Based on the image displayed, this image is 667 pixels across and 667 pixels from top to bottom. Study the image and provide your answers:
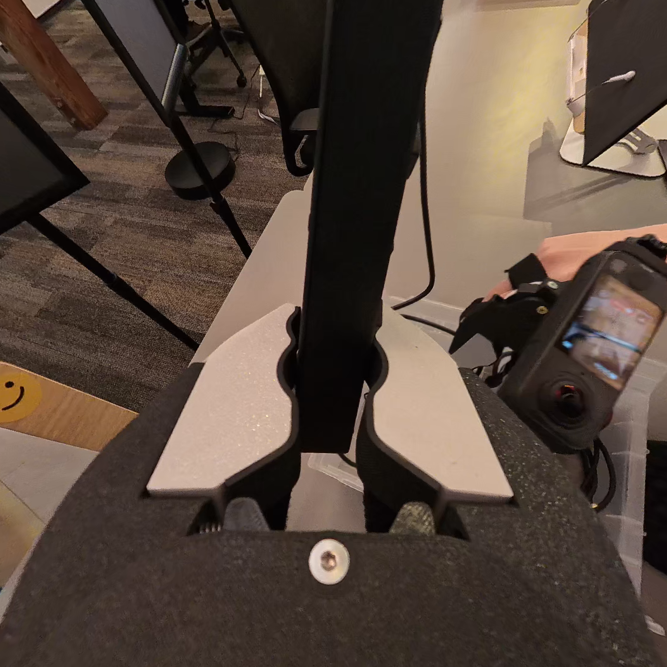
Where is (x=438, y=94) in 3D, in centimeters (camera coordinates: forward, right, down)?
(75.7, 24.2, -55.2)

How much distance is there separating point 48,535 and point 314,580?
4.5cm

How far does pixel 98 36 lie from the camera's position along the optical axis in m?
3.00

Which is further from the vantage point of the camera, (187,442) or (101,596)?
(187,442)

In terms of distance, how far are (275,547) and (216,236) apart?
5.731 feet

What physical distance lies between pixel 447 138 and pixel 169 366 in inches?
48.39

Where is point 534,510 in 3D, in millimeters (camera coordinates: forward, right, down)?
(61, 36, 32)

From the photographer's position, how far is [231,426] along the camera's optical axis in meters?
0.07

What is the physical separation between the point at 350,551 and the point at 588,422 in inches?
6.37

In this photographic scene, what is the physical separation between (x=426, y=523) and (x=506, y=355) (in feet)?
0.91

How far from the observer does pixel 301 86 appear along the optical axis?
990mm

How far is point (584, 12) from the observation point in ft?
2.67

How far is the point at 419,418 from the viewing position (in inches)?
3.09

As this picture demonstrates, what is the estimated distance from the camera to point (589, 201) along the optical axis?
56.5 cm

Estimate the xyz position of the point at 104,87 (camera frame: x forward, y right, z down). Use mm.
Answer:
(2511, -1754, -1886)

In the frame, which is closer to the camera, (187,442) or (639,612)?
(639,612)

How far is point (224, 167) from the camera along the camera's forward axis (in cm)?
171.5

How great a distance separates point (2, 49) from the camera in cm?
304.8

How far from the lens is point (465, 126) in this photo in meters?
0.69

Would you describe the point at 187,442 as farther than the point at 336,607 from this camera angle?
Yes

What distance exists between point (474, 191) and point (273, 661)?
699 mm
